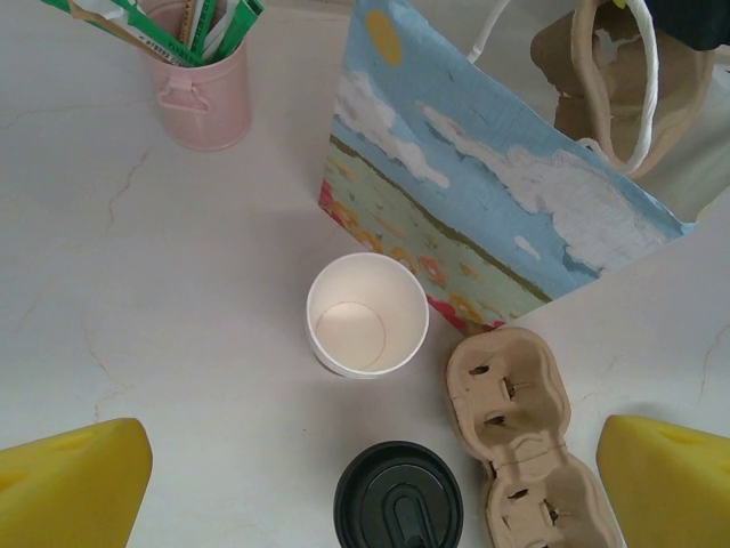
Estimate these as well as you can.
A straight line from the takeout coffee located at (398, 497) to the lidless cup located at (366, 314) would be 15.7 centimeters long.
Straight-line distance, the printed paper bag located at (491, 194) to the spot at pixel (130, 131): 38.0 centimeters.
The distance of the spot at pixel (643, 17) from the spot at pixel (30, 122) is about 51.7 centimeters.
